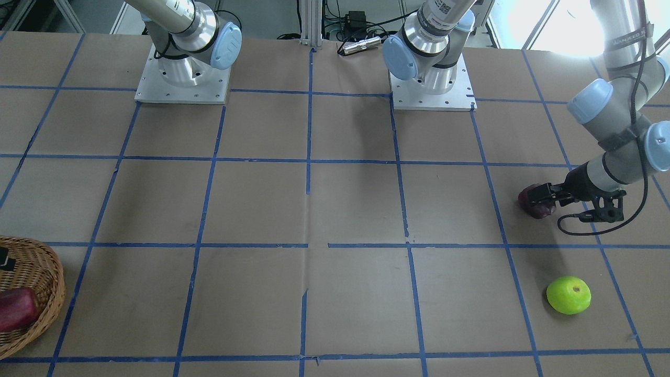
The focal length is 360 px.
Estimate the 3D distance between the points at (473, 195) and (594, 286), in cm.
33.3
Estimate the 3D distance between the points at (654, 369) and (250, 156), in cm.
101.8
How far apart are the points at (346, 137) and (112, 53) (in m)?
0.793
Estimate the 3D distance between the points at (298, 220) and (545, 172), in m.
0.678
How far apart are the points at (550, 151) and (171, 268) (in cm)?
103.5
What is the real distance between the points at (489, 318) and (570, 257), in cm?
26.7
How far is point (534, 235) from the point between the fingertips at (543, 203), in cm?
8.2
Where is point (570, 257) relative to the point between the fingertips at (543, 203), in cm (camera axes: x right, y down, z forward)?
5.4, 12.9, -1.8
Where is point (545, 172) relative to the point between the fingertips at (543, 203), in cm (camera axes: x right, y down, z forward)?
6.3, -8.2, 10.3
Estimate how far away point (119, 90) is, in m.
1.060
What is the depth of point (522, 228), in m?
0.902
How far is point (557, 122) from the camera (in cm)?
108.6
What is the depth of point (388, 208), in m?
0.910
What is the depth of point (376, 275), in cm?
82.6
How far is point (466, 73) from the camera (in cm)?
115.4
